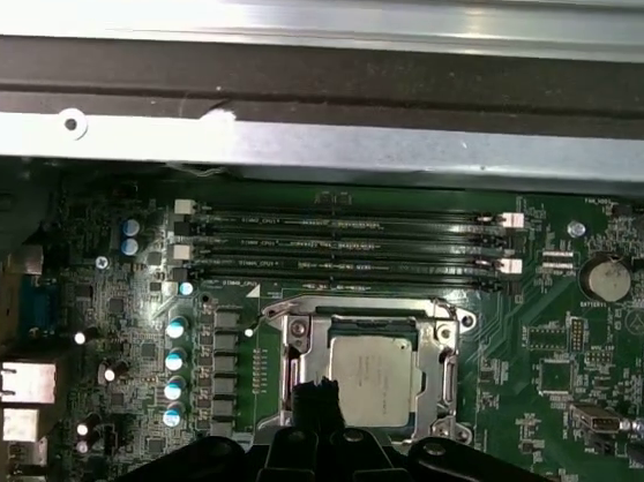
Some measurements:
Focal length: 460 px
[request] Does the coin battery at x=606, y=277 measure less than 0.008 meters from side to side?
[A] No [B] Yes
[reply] A
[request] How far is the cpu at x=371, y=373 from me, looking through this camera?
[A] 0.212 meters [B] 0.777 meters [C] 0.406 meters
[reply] A
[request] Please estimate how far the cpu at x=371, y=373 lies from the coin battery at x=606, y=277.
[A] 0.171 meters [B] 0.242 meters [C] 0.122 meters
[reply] C
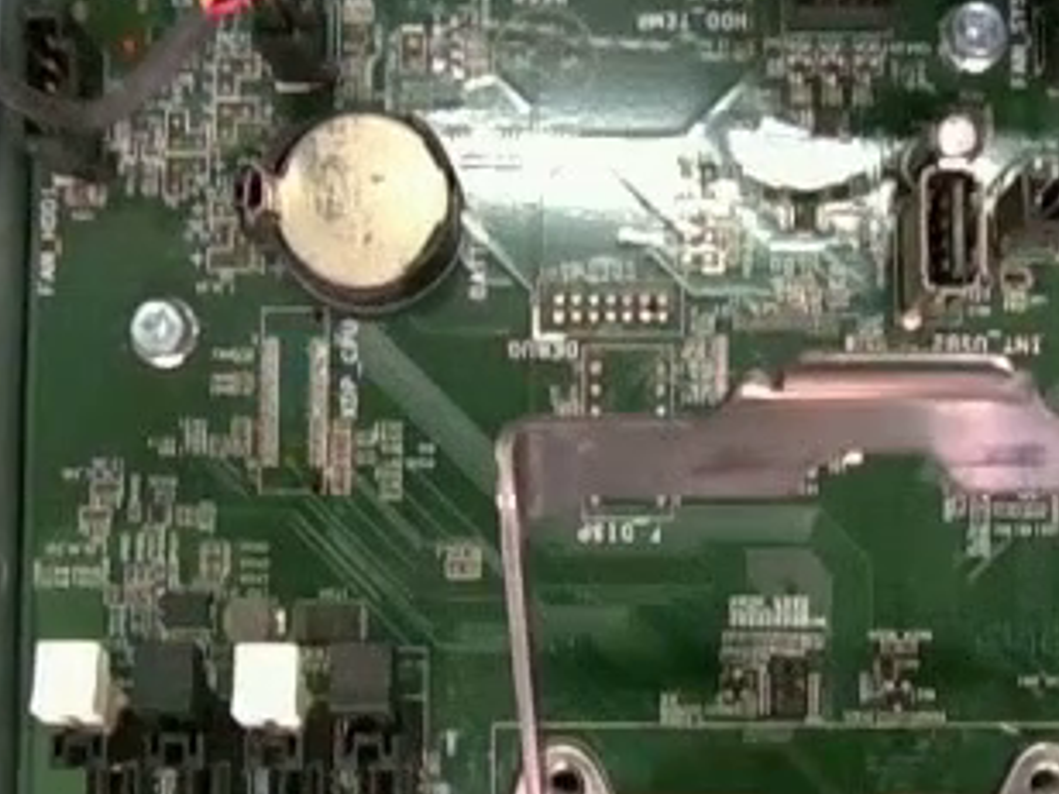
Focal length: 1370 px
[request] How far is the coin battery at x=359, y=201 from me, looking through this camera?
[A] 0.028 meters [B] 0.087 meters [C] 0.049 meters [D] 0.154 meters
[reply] D
